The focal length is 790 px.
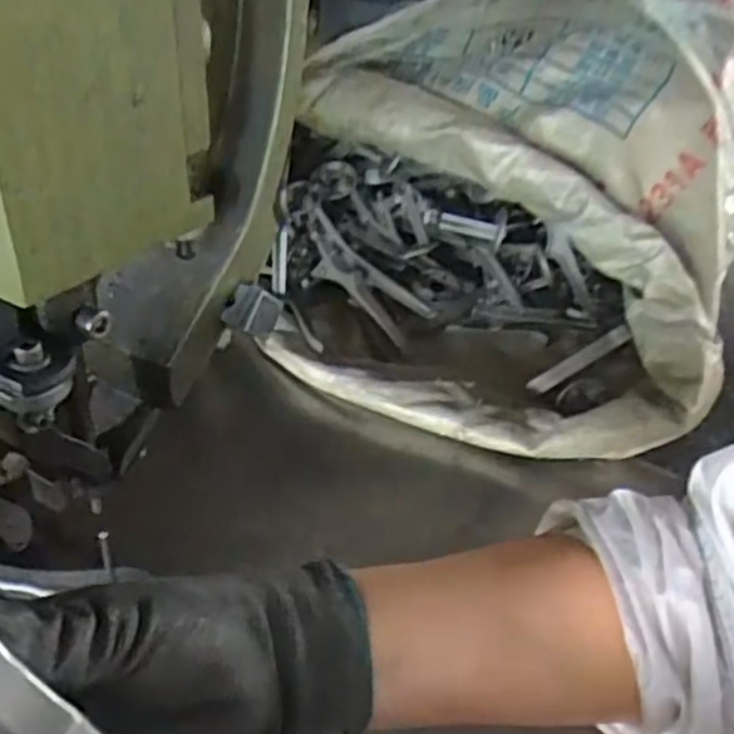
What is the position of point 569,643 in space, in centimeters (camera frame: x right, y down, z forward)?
(8.1, 11.1, 31.1)

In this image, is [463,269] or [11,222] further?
[463,269]

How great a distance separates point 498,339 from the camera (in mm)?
711

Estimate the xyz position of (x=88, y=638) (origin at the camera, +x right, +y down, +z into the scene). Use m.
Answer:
(-0.081, 0.079, 0.231)

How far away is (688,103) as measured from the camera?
59.8 cm

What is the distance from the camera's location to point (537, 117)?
0.598m

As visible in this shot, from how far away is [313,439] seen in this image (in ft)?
2.138

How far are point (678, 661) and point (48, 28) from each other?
316mm

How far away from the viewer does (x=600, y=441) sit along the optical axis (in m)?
0.559

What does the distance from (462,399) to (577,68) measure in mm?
265

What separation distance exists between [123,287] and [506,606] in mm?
219

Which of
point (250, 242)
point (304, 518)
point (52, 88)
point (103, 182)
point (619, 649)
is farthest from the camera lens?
point (304, 518)

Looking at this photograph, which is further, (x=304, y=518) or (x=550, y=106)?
(x=550, y=106)

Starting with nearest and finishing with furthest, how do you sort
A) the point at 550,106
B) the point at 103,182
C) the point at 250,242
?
the point at 103,182 → the point at 250,242 → the point at 550,106

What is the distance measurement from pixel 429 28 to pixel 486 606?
20.61 inches

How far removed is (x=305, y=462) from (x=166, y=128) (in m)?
0.407

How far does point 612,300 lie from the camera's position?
2.374 feet

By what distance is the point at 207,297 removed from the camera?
13.94 inches

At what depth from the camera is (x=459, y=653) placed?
303 mm

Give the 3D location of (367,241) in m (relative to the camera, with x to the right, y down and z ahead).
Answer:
(0.001, -0.118, 0.751)

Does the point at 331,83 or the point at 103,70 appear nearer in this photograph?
the point at 103,70

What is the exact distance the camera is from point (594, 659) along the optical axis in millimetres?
312

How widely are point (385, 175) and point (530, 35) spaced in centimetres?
16.8
